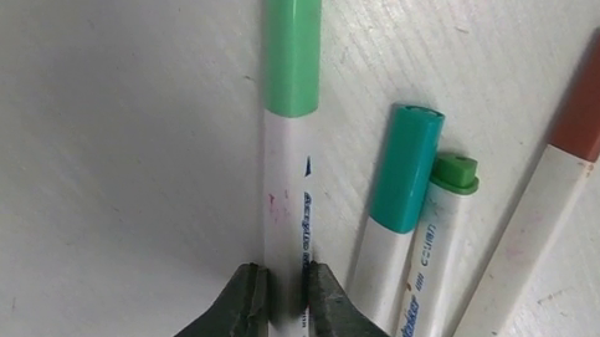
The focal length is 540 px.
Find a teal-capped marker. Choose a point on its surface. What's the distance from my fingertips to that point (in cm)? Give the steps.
Where the fingertips would meet: at (289, 276), depth ~ 14.9 cm
Teal-capped marker: at (403, 175), depth ~ 13.5 cm
Ahead = object depth - fingertip depth = 13.5 - 14.9 = -1.4 cm
Right of the fingertips ~ 2.8 cm
Down from the fingertips ~ -2.7 cm
Distance = sqrt(ahead**2 + right**2 + down**2) = sqrt((-1.4)**2 + 2.8**2 + (-2.7)**2) = 4.1 cm
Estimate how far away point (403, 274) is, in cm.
15.3
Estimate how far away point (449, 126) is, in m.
0.139
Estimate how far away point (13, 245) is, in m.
0.145
